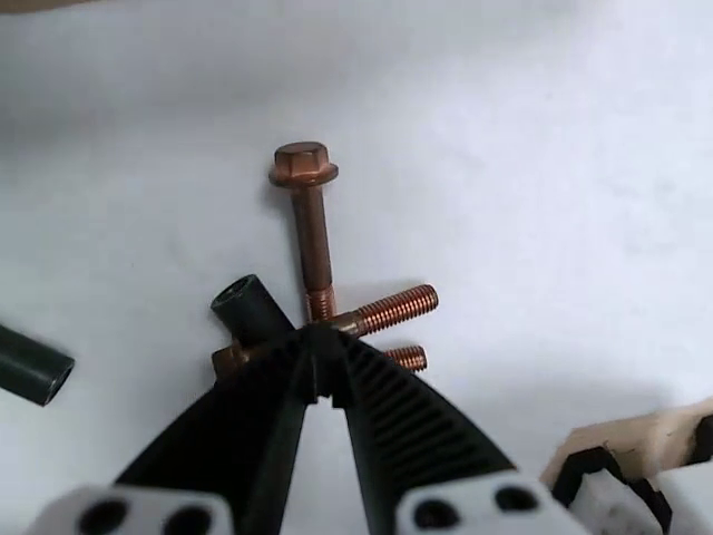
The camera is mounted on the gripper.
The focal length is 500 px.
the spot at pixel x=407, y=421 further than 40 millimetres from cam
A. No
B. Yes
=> B
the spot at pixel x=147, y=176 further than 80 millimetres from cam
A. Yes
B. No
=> A
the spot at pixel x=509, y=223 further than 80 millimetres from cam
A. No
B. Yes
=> B
